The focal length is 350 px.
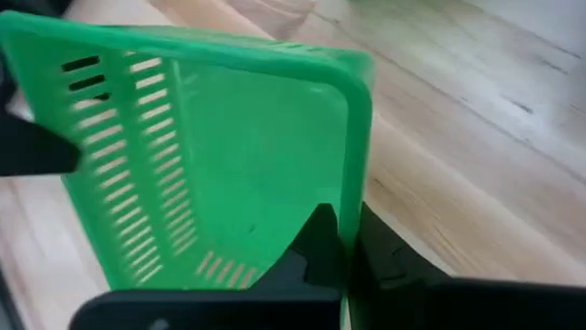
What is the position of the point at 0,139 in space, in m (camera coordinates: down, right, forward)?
(-0.008, -0.095, 0.113)

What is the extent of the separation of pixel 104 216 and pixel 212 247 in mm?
64

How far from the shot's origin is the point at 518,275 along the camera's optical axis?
181mm

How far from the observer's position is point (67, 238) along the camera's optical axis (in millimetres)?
364

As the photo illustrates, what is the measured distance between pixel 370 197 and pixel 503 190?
7.4 centimetres

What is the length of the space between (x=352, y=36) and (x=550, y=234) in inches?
6.79

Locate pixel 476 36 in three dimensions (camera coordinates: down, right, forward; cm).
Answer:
(-7.9, 11.2, 21.0)

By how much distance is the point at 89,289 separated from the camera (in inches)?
13.12

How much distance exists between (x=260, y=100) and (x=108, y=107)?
0.197 ft

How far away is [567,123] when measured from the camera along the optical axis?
0.182 meters

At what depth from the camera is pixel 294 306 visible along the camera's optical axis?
3.5cm

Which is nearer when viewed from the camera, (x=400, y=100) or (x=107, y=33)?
(x=107, y=33)

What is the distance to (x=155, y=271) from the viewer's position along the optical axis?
6.73 inches

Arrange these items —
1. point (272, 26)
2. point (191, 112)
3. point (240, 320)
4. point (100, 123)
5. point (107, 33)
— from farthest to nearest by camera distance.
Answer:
point (272, 26)
point (191, 112)
point (100, 123)
point (107, 33)
point (240, 320)

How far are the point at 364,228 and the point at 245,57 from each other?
4.8 centimetres

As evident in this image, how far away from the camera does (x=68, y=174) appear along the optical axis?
130 mm

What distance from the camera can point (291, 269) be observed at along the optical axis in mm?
65

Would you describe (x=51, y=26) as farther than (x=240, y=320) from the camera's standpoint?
Yes

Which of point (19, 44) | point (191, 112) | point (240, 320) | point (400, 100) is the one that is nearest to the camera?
point (240, 320)

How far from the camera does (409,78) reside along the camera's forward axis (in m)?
0.225

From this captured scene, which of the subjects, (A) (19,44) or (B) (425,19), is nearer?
(A) (19,44)

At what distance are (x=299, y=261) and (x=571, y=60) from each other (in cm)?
20.4

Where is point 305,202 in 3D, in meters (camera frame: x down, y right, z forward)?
(0.017, 0.006, 0.160)
